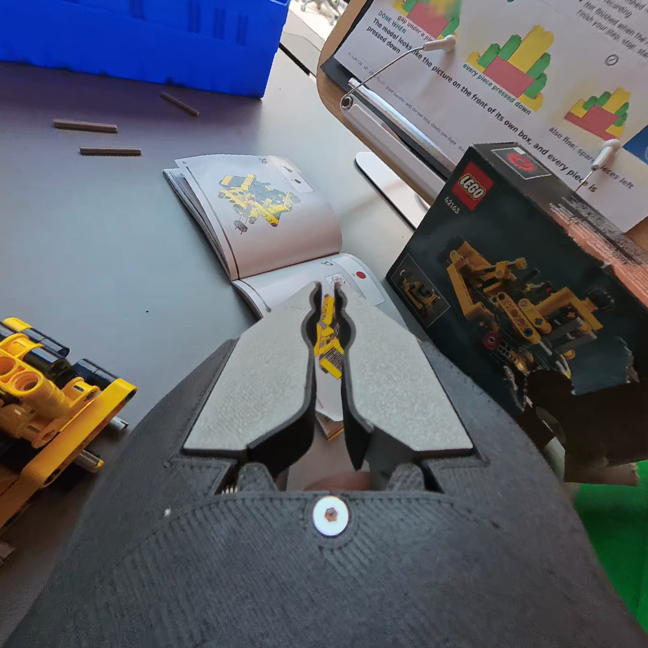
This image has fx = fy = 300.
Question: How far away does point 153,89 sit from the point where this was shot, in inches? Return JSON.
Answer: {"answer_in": 11.5}

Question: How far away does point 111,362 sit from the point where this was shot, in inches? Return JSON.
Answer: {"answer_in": 6.0}

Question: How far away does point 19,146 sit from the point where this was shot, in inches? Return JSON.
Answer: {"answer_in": 7.9}

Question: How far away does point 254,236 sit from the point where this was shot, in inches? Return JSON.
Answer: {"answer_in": 8.2}

